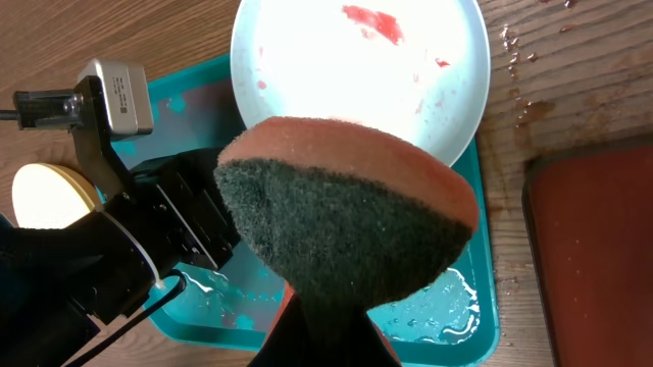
Looking at this photo, what's the depth of the spot at pixel (346, 74)?
250 millimeters

Looking at this photo, what's the depth of the spot at pixel (194, 276)?
393 millimeters

Looking at this photo, what's the depth of the spot at pixel (183, 89)?
324 millimeters

Looking at this photo, what's the depth of the spot at pixel (46, 234)?
154 millimeters

Looking at this photo, what's the depth of the spot at pixel (436, 233)?
68 millimeters

